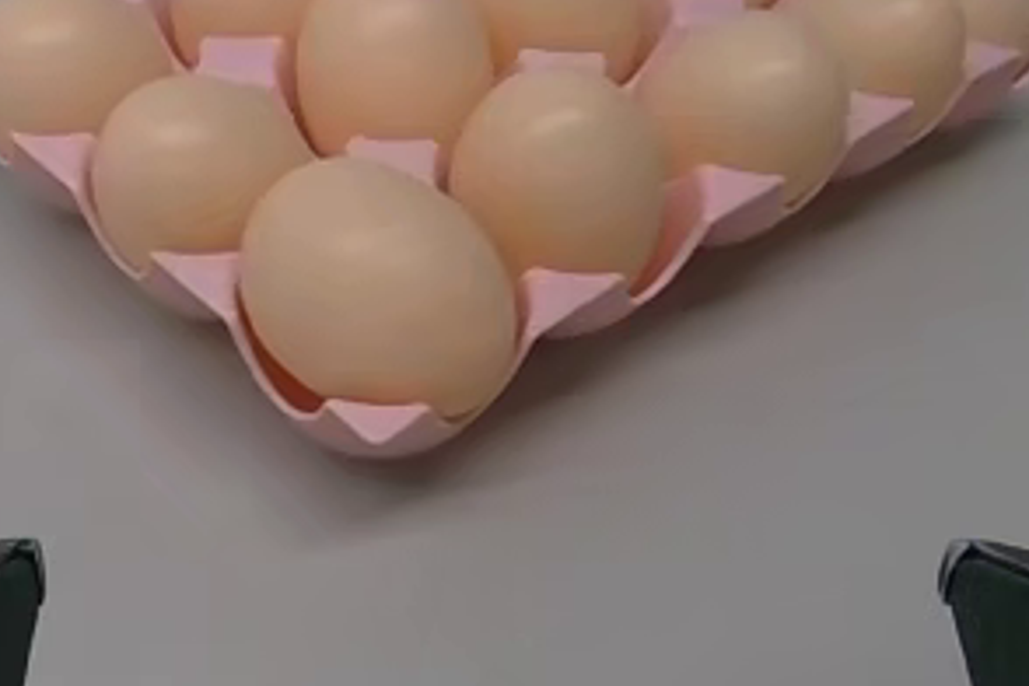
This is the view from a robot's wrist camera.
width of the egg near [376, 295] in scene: 4.6 cm
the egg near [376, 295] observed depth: 21.9 cm
